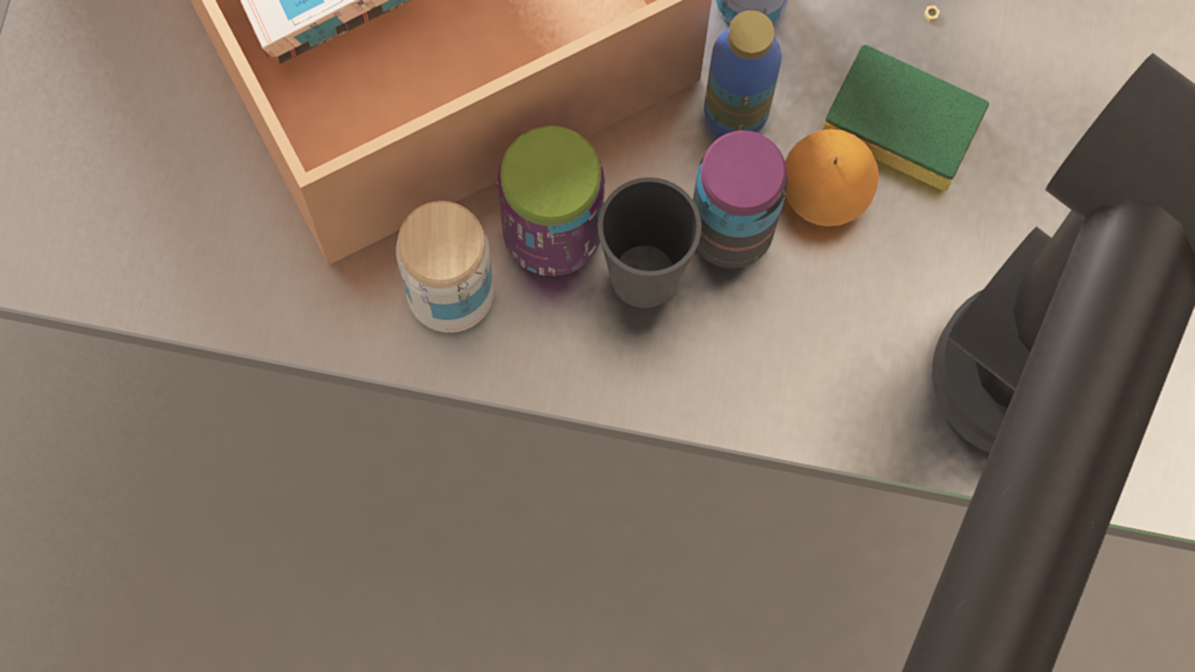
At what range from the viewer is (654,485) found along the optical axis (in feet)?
7.844

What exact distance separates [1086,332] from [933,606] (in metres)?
0.163

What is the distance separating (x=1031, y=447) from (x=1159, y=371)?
8.2cm

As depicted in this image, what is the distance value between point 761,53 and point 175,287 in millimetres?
445

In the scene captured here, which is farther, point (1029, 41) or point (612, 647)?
point (612, 647)

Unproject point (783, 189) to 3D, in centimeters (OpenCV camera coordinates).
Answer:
(12.4, -9.7, 150.0)

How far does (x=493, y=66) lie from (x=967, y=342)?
0.414 metres

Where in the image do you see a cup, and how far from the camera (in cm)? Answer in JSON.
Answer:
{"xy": [648, 239], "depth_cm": 159.0}

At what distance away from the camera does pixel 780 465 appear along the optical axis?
1.577 metres

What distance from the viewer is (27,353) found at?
7.946 ft

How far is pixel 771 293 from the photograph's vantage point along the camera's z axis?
159.7 cm

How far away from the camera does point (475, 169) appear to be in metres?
1.571

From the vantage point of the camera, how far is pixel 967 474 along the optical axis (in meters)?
1.565

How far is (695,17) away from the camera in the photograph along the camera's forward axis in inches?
59.56

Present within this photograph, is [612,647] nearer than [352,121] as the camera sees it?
No

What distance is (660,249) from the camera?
160.0 centimetres

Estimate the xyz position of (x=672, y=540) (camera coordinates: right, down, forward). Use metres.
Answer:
(0.079, 0.215, 2.376)

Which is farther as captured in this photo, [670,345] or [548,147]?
[670,345]
